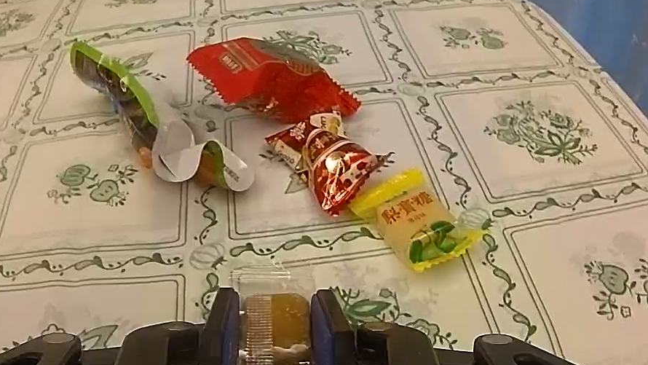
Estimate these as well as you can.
Query: If the wrist turned the camera toward the green packet seen at (164, 143), would it be turning right or left?
Options: left | right
Result: left
Query: If you slide a sheet of paper up over the printed photo from its bottom edge, which of the green packet seen at (164, 143) or the red sweet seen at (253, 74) gets hidden first?
Options: the red sweet | the green packet
Result: the green packet
